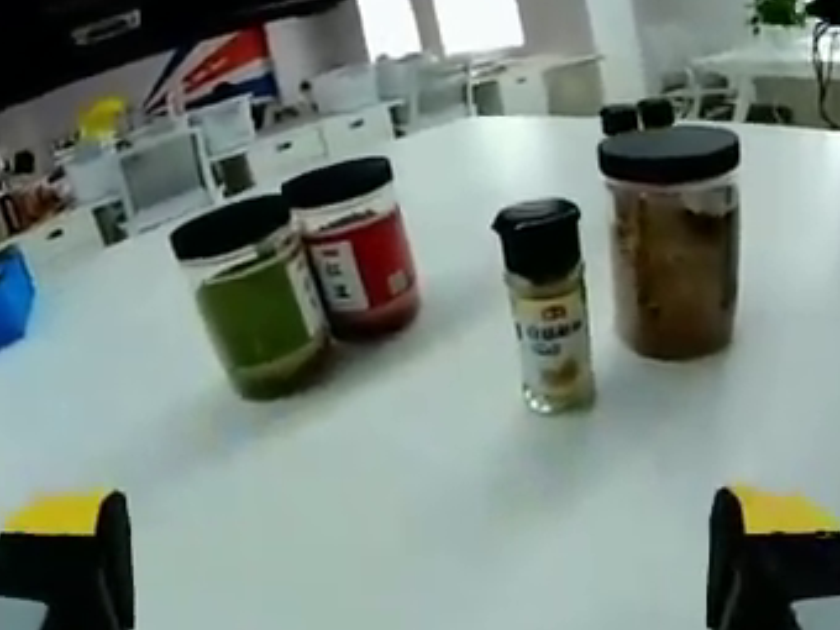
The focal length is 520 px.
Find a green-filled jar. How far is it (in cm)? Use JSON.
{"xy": [258, 295], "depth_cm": 31.5}
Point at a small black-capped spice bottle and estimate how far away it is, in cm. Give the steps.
Location: (549, 305)
Opposite edges: (510, 310), (586, 302)
Size in the image = √((586 − 510)² + (310 − 302)²) = 76 px
Real size ≈ 3.8 cm
Distance = focal length × real size ÷ size in the image = 520 × 3.8 ÷ 76 = 26.0 cm
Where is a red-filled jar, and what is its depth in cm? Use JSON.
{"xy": [357, 248], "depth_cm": 36.1}
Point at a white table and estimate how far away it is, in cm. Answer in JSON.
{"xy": [426, 463], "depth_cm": 25.4}
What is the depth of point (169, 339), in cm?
47.0
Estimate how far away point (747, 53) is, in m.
2.070
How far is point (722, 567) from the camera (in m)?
0.068
